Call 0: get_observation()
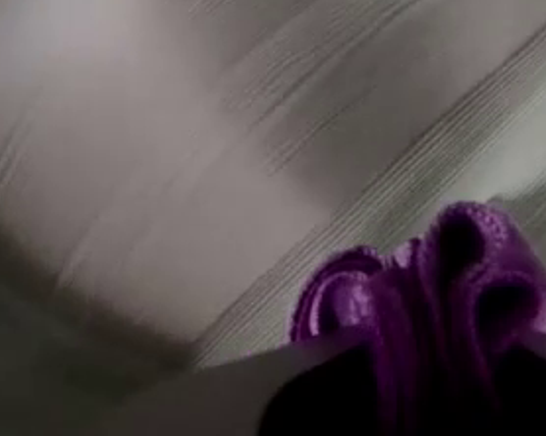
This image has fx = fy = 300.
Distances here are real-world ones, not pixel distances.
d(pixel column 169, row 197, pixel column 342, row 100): 0.115 metres
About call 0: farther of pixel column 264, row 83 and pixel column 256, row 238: pixel column 256, row 238
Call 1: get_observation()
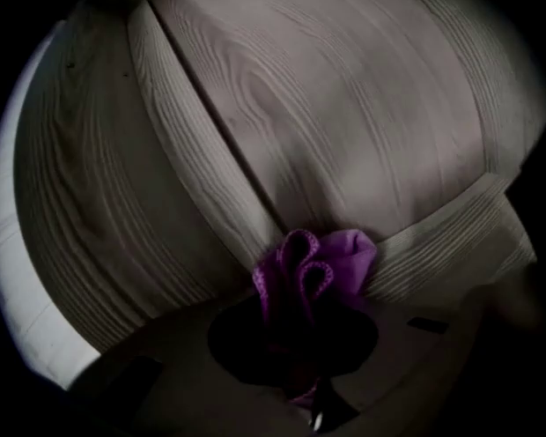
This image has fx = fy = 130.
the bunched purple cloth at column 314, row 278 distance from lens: 0.093 metres
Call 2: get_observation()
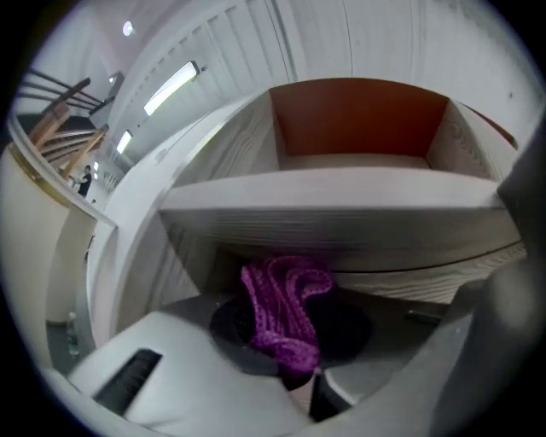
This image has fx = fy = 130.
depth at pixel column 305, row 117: 0.172 metres
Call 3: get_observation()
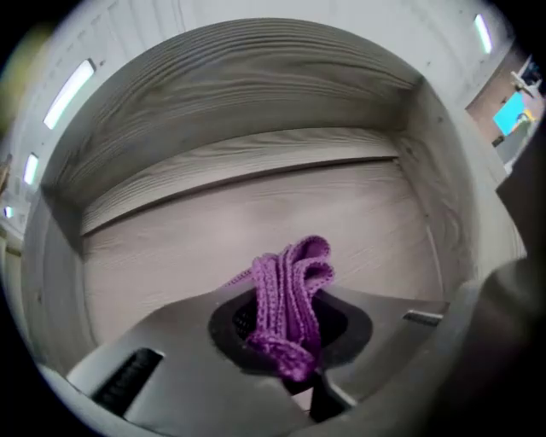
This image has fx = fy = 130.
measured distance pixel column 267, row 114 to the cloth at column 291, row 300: 0.174 metres
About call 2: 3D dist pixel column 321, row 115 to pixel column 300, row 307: 0.239 metres
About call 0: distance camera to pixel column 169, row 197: 0.185 metres
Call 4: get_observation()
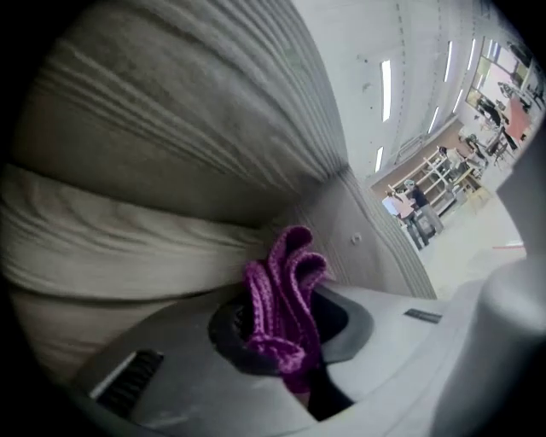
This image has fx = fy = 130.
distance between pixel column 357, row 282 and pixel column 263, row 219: 0.096 metres
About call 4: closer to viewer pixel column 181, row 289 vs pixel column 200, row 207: pixel column 181, row 289
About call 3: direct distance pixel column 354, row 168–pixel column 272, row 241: 0.131 metres
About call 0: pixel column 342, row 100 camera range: 0.170 metres
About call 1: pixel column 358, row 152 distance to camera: 0.076 metres
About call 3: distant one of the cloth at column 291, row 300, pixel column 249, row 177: pixel column 249, row 177
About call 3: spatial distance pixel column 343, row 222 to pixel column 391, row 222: 0.070 metres
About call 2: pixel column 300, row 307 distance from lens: 0.066 metres
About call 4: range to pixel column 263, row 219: 0.123 metres
